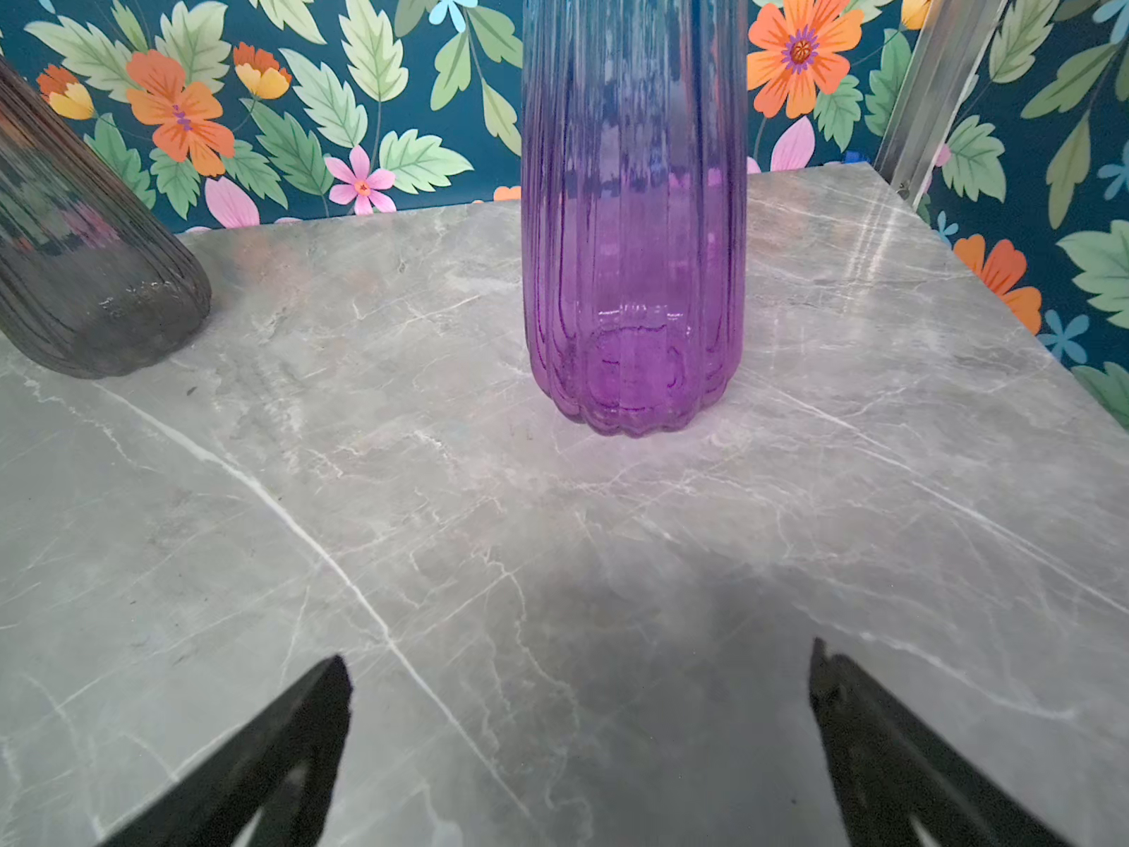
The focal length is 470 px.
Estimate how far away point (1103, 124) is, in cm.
27.4
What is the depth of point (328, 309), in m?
0.332
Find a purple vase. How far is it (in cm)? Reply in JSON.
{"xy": [636, 68], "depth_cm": 14.3}
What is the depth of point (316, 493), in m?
0.232
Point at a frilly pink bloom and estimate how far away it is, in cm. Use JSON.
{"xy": [358, 186], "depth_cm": 40.8}
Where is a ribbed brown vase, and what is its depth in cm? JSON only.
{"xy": [85, 280], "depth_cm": 26.3}
